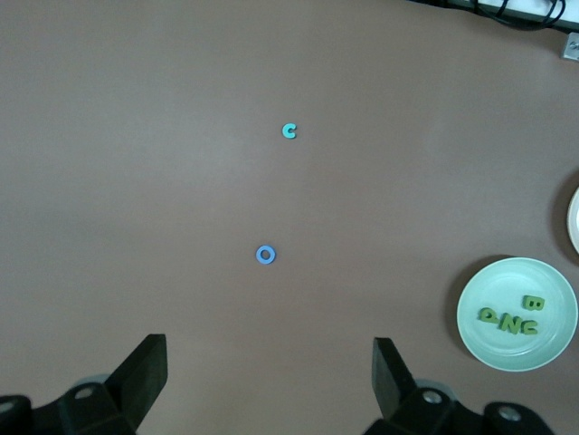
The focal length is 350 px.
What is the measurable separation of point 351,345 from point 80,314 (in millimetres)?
510

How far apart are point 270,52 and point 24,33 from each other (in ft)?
1.47

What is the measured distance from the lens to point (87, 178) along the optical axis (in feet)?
2.10

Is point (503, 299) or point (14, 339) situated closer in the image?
point (503, 299)

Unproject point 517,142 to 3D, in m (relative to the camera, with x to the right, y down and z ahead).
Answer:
(0.383, -0.134, 0.593)

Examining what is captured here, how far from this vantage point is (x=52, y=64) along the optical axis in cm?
62.9

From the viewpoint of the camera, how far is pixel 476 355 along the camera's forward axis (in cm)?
59.3

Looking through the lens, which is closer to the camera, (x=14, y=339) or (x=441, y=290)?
(x=441, y=290)

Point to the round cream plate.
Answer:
[575,222]

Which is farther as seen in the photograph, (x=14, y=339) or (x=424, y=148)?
(x=14, y=339)

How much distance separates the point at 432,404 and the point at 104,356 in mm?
714

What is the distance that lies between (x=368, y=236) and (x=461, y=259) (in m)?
0.17

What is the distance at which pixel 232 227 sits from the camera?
0.63m

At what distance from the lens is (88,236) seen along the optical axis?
64.6 centimetres

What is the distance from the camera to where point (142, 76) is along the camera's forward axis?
0.62 metres

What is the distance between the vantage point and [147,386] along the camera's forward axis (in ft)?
0.43

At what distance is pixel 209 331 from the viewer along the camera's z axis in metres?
0.64

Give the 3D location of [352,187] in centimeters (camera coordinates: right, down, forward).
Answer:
(10.5, -6.0, 61.4)
